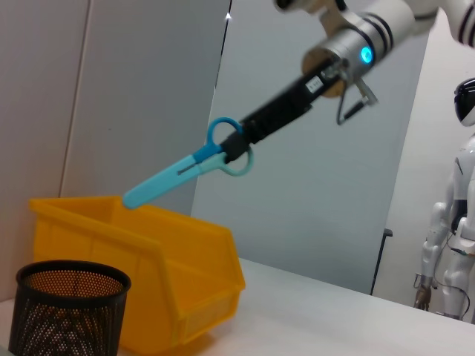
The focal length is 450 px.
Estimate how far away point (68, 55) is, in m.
0.528
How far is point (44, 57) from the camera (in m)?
0.496
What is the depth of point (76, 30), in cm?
53.1
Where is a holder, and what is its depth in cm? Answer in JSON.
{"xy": [67, 312], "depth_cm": 31.0}
